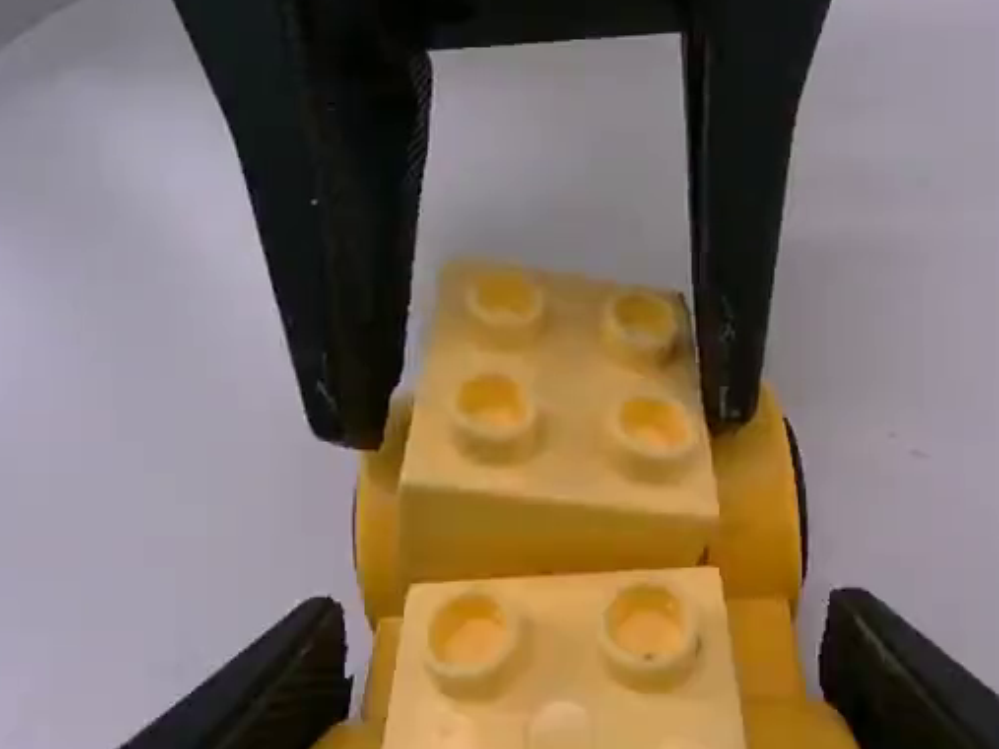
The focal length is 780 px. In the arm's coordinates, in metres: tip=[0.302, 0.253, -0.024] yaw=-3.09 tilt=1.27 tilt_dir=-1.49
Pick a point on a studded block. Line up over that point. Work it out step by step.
Studded block: pixel (562, 682)
Where the gripper would land: (593, 639)
Offset right in the image ~ -0.001 m
Offset up in the image ~ -0.015 m
Image right, in the arm's axes = (cos(yaw), sin(yaw)) = (cos(-3.09), sin(-3.09)) = (-0.999, -0.052)
Image up, in the arm's axes = (-sin(yaw), cos(yaw)) = (0.052, -0.999)
Move = offset right * image right + offset up * image up = -0.001 * (-0.999, -0.052) + (-0.015) * (0.052, -0.999) = (0.000, 0.015) m
New position = tip + move = (0.302, 0.253) + (0.000, 0.015) = (0.302, 0.268) m
Distance to move = sqrt(0.000**2 + 0.015**2) = 0.015 m
Lined up before the move (within 0.02 m)? 0.015 < 0.02, so yes
